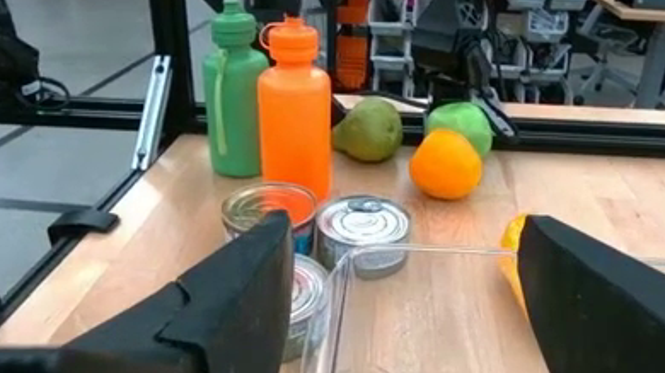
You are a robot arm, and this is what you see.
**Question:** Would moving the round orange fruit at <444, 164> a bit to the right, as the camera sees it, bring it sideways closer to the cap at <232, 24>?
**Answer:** No

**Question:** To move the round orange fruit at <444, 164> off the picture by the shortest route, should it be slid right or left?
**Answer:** Right

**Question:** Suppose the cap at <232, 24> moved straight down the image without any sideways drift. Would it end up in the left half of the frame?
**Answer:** Yes

